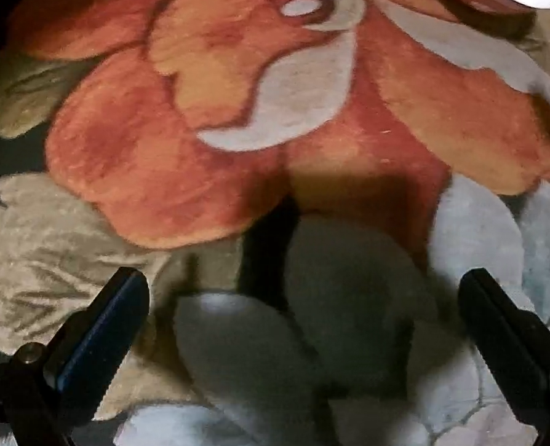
Please tell me the depth of point (435, 402) as seen from the camera. I need it in meters. -> Approximately 0.170 metres.
Please tell me the depth of the floral rug at (247, 99) as seen from the camera. I need it in meters. -> Approximately 0.175 metres.
Please tell me the depth of point (83, 301) as seen from the camera. I need it in meters. -> Approximately 0.159 metres.
Please tell me the depth of point (434, 214) as seen from the camera. I need it in meters. -> Approximately 0.179 metres.
Please tell me the depth of point (175, 209) as seen from the camera. I need it in meters. -> Approximately 0.167 metres.
